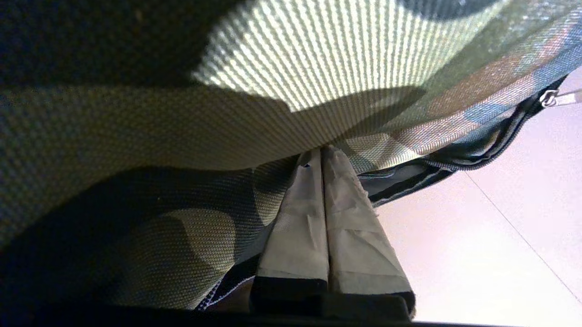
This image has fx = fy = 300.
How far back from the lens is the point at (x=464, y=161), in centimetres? roughly 22.0 centimetres
